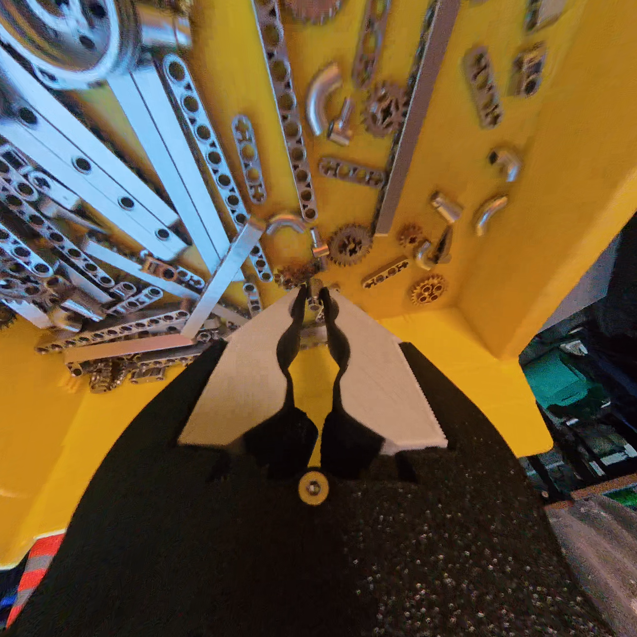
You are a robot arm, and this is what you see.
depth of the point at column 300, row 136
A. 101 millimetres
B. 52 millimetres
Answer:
A
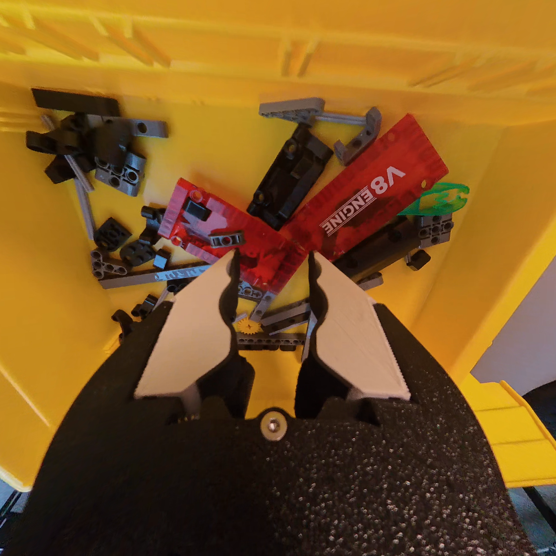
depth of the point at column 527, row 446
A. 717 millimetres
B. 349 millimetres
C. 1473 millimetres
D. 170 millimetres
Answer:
D
